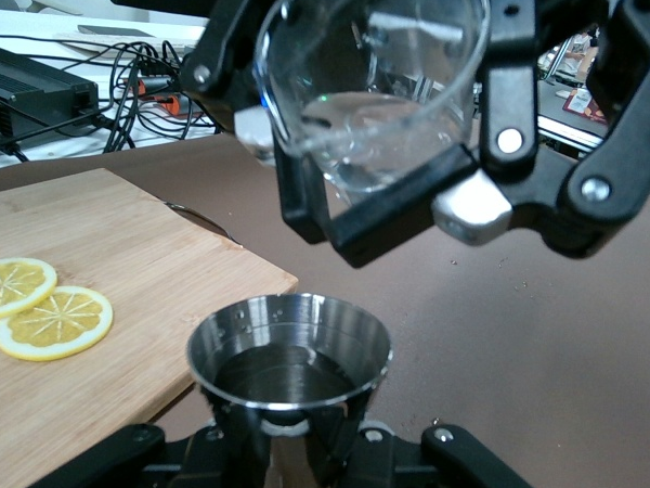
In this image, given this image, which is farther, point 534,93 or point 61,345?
point 61,345

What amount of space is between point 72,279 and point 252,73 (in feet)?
0.729

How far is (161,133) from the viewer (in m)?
0.574

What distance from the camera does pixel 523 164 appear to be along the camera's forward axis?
10.3 cm

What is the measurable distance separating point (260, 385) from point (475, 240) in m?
0.068

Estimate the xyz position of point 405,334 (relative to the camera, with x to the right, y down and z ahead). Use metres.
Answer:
(0.067, 0.076, 0.350)

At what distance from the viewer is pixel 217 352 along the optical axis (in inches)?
4.19

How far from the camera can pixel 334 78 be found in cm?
13.0

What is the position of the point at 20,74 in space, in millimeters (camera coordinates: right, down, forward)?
(-349, -194, 477)

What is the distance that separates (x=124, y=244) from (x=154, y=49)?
0.505m

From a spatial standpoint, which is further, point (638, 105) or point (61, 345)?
point (61, 345)

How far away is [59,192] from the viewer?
365 mm

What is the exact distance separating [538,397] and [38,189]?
450 millimetres

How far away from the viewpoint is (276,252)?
15.74 inches

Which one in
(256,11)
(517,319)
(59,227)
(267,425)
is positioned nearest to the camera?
(267,425)

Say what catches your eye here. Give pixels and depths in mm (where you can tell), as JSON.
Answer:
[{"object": "clear glass", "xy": [371, 82]}, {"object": "shiny steel cup", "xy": [290, 354], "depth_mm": 117}]

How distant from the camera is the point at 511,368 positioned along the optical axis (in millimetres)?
348

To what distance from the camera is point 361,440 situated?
0.107 metres
